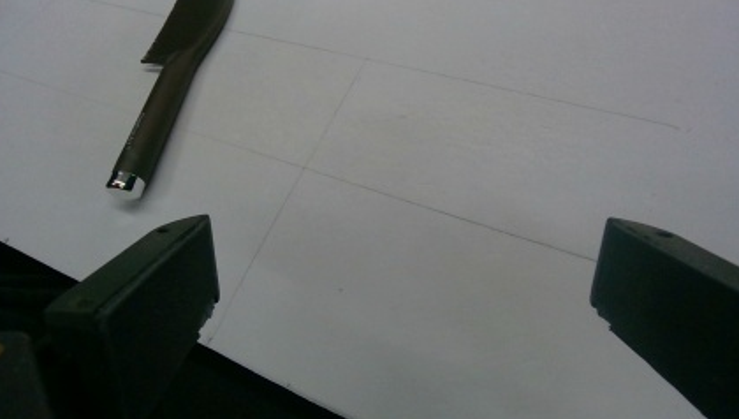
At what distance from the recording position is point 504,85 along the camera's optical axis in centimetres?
23.7

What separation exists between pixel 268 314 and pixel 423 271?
0.081 metres

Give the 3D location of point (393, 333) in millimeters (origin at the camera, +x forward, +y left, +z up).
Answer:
(182, -11, -59)

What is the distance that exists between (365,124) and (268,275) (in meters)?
0.107

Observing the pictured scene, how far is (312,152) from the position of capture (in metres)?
0.233

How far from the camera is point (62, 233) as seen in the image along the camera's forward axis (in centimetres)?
22.9

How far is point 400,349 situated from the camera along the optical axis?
0.586 ft

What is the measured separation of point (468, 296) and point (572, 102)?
0.134 m

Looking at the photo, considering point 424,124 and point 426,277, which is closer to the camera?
point 426,277

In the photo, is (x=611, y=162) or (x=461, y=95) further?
(x=461, y=95)

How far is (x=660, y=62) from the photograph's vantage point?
0.231 meters

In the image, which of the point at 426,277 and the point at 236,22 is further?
the point at 236,22

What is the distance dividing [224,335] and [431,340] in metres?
0.103

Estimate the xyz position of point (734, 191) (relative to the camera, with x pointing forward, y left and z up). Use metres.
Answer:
(0.192, -0.183, 0.009)

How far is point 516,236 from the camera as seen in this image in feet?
0.641

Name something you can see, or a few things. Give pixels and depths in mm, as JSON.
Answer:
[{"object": "comb", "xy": [166, 85], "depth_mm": 252}]

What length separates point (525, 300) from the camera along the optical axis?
0.181 meters

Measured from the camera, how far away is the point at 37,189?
24.6cm
